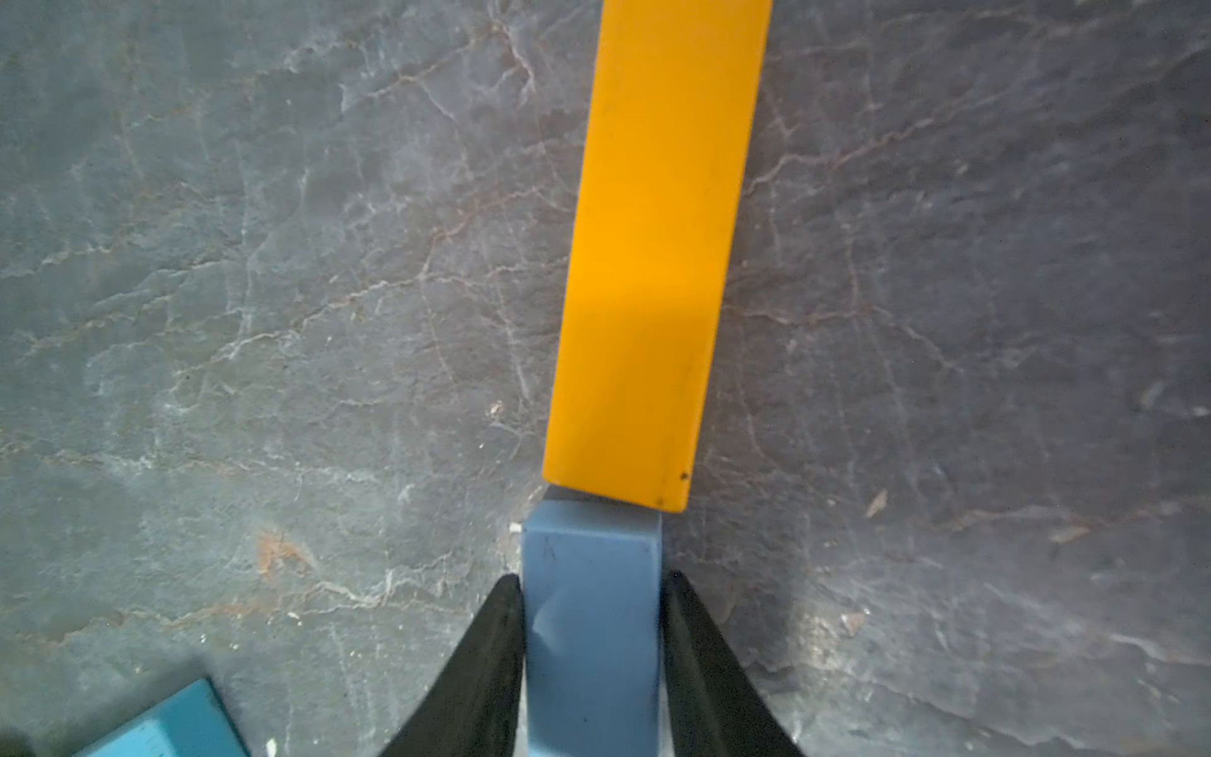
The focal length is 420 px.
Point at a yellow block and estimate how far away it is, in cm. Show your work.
Pixel: (678, 51)
Edges: (574, 233), (727, 256)
Apparent span = √((727 - 574)² + (256 - 233)²) = 155 px
Actual span ≈ 2.8 cm
Distance = focal length · actual span / apparent span = 420 · 2.8 / 155 = 7.6 cm
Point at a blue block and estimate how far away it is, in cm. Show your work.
Pixel: (590, 545)
Edges: (527, 628), (658, 628)
Apparent span = 658 - 527 = 131 px
Actual span ≈ 2.7 cm
Distance = focal length · actual span / apparent span = 420 · 2.7 / 131 = 8.7 cm
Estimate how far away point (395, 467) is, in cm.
11.1
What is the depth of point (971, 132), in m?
0.079
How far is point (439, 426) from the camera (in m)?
0.107
